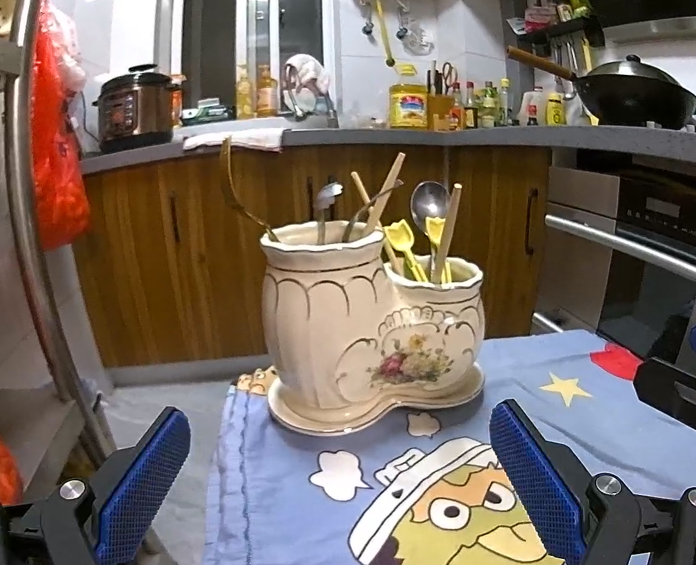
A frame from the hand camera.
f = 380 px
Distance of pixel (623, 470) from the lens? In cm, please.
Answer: 20.3 cm
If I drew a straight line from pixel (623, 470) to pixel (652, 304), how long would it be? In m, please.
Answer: 0.402 m
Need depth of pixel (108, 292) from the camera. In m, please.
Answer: 1.015 m
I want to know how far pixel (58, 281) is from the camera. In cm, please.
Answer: 84.5 cm
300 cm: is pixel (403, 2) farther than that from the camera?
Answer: no
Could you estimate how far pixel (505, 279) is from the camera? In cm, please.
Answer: 89.6 cm
